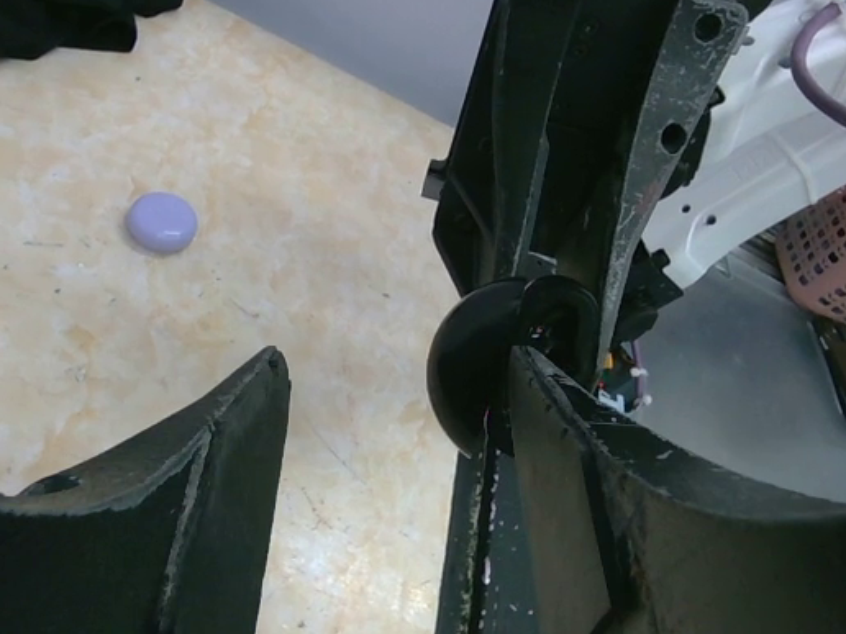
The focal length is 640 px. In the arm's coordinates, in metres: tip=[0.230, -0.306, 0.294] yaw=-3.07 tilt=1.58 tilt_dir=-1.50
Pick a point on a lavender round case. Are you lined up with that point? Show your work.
Lavender round case: pixel (161, 223)
Where the gripper would land if it went straight down: (213, 628)
Offset right in the image ≈ -0.090 m
Offset up in the image ≈ 0.252 m
Image right, in the arm's axes = (cos(yaw), sin(yaw)) = (cos(-3.07), sin(-3.07)) = (-0.997, -0.072)
Image up, in the arm's axes = (-sin(yaw), cos(yaw)) = (0.072, -0.997)
Move = offset right · image right + offset up · image up = -0.090 · (-0.997, -0.072) + 0.252 · (0.072, -0.997) = (0.108, -0.245) m
Target = tip + move = (0.230, -0.306) + (0.108, -0.245) = (0.338, -0.551) m
Length of the move = √(0.108² + (-0.245)²) = 0.268 m
Lined up (within 0.02 m)? 0.268 ≥ 0.02, so no
